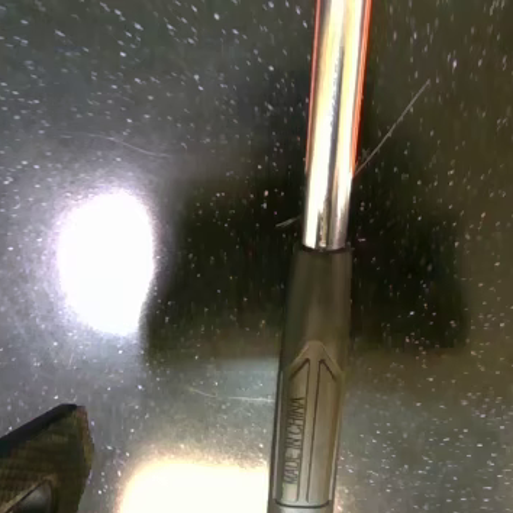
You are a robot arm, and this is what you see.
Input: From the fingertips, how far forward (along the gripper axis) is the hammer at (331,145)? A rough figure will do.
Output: 1 in
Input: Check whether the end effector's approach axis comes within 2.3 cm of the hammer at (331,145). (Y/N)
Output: N
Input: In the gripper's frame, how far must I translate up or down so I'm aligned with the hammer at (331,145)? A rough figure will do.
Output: 2 in up
